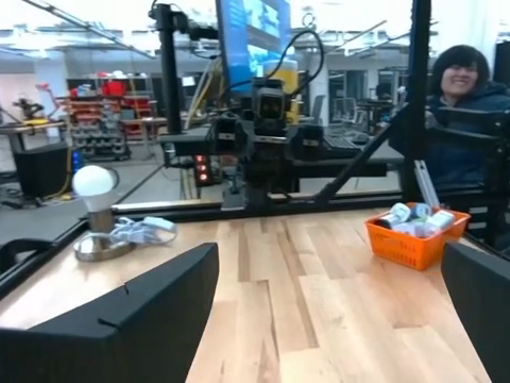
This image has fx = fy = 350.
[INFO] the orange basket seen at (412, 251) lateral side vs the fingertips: Right
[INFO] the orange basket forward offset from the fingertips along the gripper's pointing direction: 351 millimeters
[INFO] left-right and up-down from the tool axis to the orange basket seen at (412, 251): Right by 152 millimeters and down by 196 millimeters
